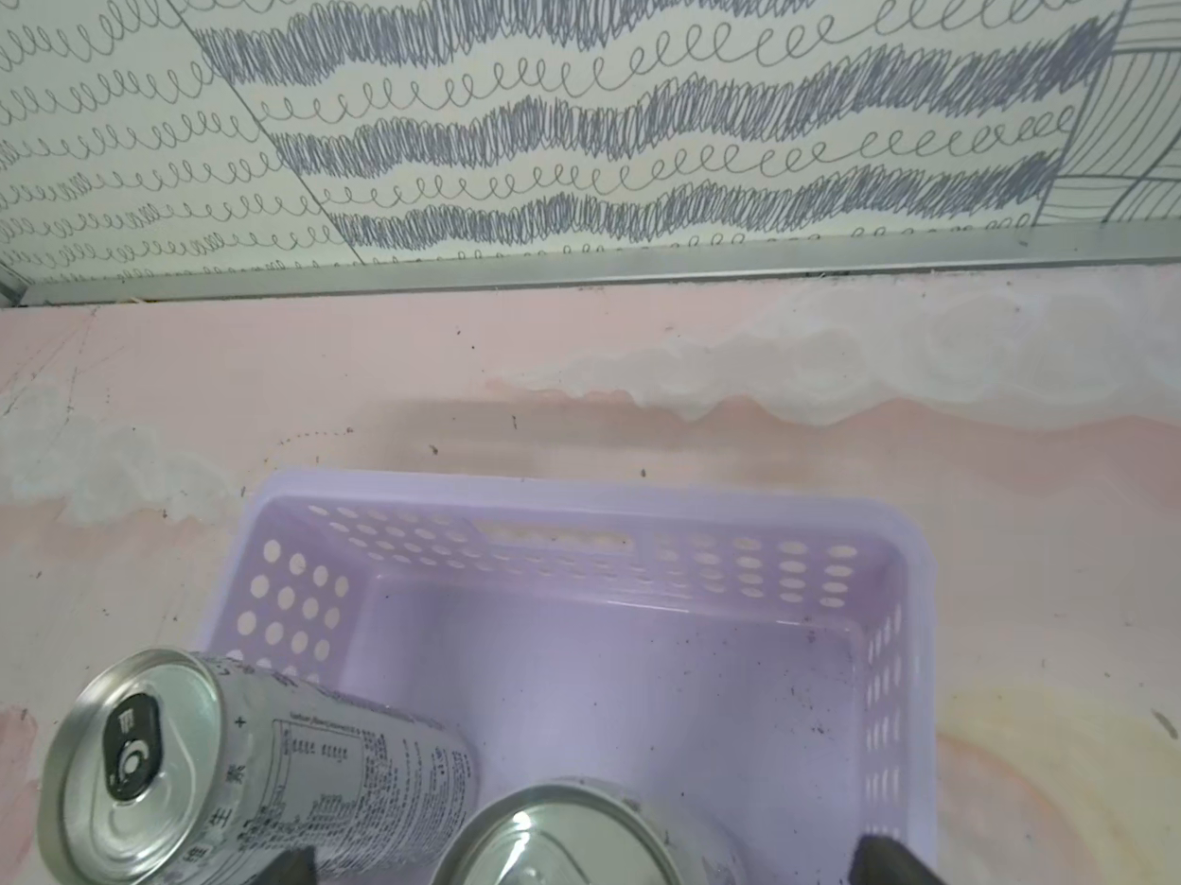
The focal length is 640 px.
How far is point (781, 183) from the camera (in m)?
0.332
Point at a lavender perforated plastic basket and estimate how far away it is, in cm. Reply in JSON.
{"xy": [680, 643], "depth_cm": 27.6}
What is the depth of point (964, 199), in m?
0.318
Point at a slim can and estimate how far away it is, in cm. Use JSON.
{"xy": [214, 766], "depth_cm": 14.8}
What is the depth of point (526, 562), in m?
0.273
